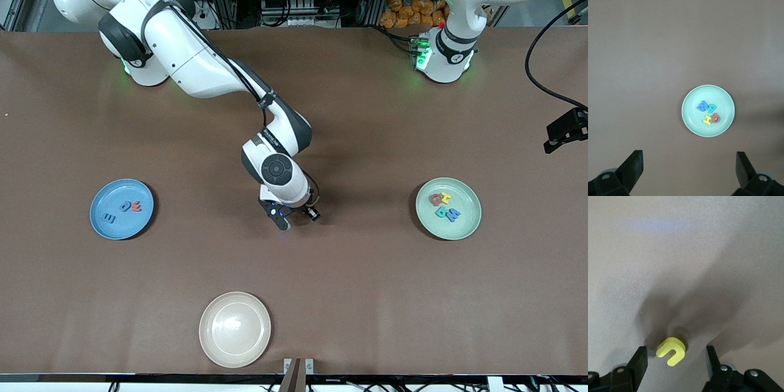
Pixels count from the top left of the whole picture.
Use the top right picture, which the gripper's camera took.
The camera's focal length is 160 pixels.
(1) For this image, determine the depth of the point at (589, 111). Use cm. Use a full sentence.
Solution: The camera's distance to the point at (589, 111) comes out to 65.1 centimetres.
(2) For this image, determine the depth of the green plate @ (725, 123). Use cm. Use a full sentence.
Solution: The camera's distance to the green plate @ (725, 123) comes out to 60.0 centimetres.
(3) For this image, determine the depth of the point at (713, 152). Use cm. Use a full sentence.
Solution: The camera's distance to the point at (713, 152) comes out to 62.9 centimetres.
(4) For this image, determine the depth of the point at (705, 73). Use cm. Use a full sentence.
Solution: The camera's distance to the point at (705, 73) comes out to 60.5 centimetres.
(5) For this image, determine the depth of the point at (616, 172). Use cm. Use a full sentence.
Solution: The camera's distance to the point at (616, 172) comes out to 11.9 centimetres.
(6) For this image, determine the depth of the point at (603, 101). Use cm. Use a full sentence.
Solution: The camera's distance to the point at (603, 101) comes out to 64.4 centimetres.
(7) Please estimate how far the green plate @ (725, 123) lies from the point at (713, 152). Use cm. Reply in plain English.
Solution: Straight-line distance, the green plate @ (725, 123) to the point at (713, 152): 13.2 centimetres.
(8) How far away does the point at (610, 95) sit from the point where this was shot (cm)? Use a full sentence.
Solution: The image puts the point at (610, 95) at a depth of 63.9 centimetres.
